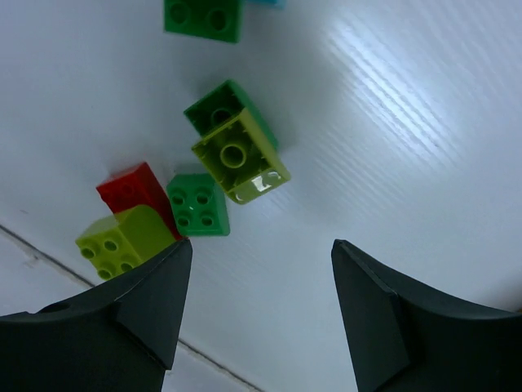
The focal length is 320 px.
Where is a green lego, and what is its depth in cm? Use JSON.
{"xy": [196, 198], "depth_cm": 20.2}
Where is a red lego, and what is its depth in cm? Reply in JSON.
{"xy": [133, 187], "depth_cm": 20.2}
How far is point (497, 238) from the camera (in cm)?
21.8
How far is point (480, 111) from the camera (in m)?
0.181
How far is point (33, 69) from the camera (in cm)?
19.3
